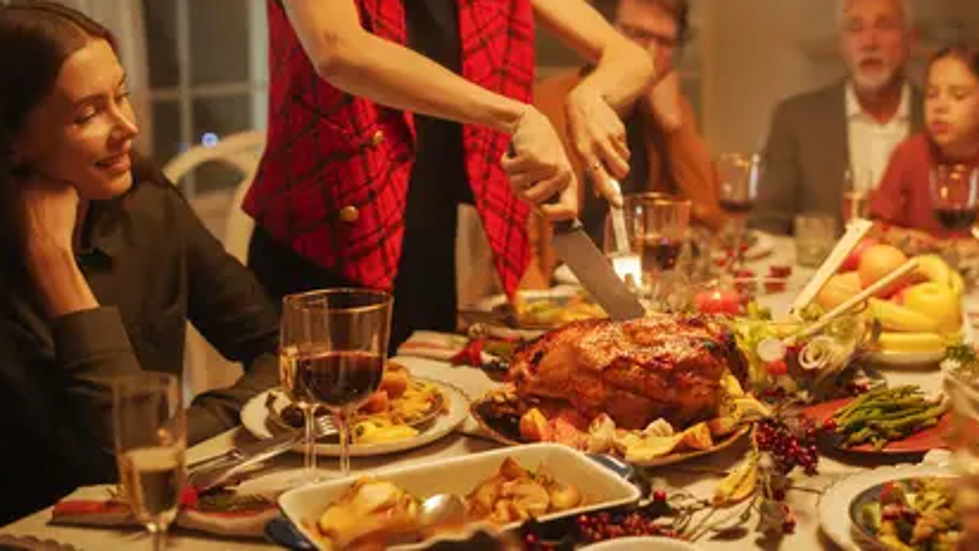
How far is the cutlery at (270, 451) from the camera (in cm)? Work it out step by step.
Endpoints: (189, 482), (337, 428)
True span ≈ 15.7 cm
Apparent span = sqrt((337 - 189)^2 + (482 - 428)^2) = 158 px
Focal length ≈ 1270 px
Depth = focal length * true span / apparent span = 1270 * 15.7 / 158 = 126.2 cm
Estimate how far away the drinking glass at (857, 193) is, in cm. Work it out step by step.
Endpoints: (851, 169), (849, 223)
True span ≈ 10.4 cm
Apparent span = sqrt((851 - 849)^2 + (223 - 169)^2) = 54 px
Depth = focal length * true span / apparent span = 1270 * 10.4 / 54 = 244.6 cm
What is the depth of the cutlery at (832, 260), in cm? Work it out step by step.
Endpoints: (866, 219), (792, 313)
True span ≈ 18.1 cm
Apparent span = sqrt((866 - 792)^2 + (313 - 219)^2) = 120 px
Depth = focal length * true span / apparent span = 1270 * 18.1 / 120 = 191.6 cm
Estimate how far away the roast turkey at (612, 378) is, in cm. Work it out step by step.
Endpoints: (508, 375), (744, 368)
True span ≈ 25.8 cm
Apparent span = sqrt((744 - 508)^2 + (375 - 368)^2) = 236 px
Depth = focal length * true span / apparent span = 1270 * 25.8 / 236 = 138.8 cm
